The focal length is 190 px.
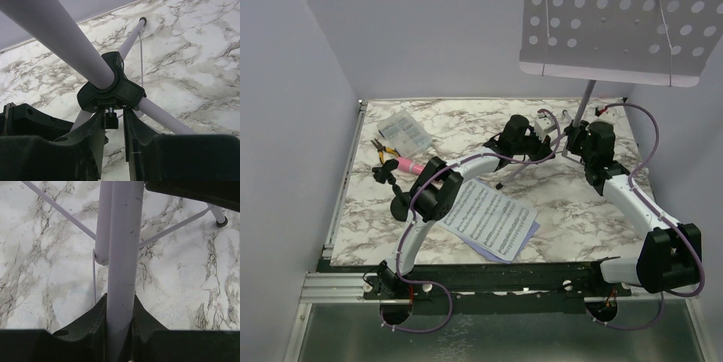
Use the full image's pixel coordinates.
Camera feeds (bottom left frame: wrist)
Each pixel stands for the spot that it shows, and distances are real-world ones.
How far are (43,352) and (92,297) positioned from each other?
22.4 cm

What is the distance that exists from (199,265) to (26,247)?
0.876ft

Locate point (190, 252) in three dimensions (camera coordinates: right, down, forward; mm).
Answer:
(120, -33, 313)

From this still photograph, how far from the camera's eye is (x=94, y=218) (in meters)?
0.304

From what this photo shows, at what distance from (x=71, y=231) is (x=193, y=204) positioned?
0.794 ft

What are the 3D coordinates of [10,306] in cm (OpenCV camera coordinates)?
(-13.4, 4.3, 23.1)

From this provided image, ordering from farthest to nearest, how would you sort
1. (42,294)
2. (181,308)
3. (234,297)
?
(234,297) > (181,308) > (42,294)

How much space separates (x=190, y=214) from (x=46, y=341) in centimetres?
36.8

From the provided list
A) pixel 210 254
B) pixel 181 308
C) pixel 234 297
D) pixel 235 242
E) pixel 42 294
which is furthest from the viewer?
pixel 235 242

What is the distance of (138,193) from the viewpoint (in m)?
0.076

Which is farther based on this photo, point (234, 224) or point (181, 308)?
point (234, 224)

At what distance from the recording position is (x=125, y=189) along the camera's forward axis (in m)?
0.074

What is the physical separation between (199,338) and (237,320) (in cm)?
30.6

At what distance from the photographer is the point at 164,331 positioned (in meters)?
0.034

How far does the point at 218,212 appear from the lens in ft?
1.117

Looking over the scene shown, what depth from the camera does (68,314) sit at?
24.0cm

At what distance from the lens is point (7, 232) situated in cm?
26.9

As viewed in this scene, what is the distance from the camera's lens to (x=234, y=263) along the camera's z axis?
0.321 meters

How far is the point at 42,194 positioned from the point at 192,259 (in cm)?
26.5

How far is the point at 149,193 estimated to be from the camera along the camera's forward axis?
35.0 centimetres

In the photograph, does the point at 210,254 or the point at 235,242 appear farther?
the point at 235,242

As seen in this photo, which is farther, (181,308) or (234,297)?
(234,297)

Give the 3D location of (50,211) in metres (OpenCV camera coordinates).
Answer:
(-0.108, -0.092, 0.295)
